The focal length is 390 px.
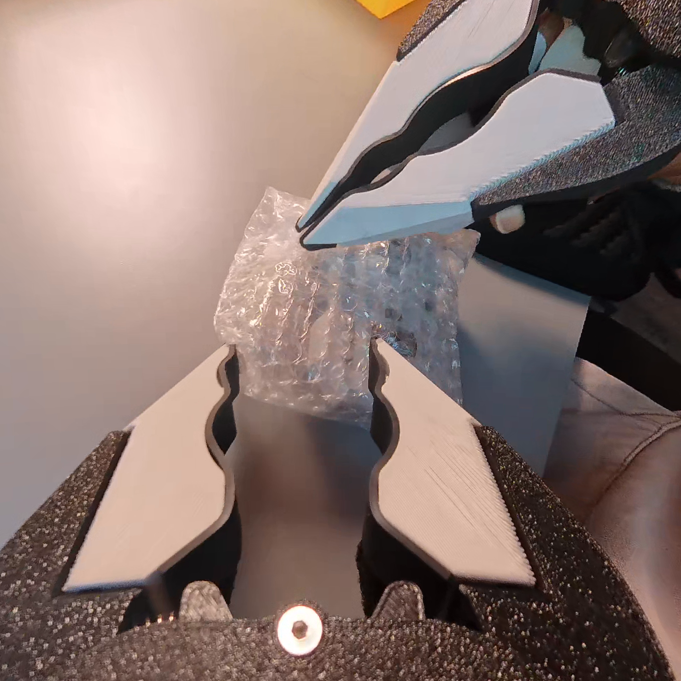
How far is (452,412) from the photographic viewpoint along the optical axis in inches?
3.93

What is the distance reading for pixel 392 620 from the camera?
0.172ft

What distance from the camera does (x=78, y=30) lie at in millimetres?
233

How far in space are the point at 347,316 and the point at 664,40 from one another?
4.54 inches

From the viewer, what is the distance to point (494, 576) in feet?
0.199

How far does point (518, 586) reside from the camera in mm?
59

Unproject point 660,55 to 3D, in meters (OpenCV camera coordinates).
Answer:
(0.083, -0.073, 0.118)

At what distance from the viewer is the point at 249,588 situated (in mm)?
131

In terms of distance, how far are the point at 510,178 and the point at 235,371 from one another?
0.104 m

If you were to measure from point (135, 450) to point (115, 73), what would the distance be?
241 mm

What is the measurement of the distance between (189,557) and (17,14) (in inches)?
12.07

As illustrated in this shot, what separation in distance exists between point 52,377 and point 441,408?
143mm

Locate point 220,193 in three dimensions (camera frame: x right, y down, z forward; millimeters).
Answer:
(-66, -77, 216)

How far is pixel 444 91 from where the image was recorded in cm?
14.4

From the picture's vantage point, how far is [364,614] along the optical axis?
0.462ft

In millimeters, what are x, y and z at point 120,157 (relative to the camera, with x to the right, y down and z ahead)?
(-113, -91, 202)

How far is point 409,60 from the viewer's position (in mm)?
147

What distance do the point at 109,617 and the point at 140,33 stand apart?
1.030ft
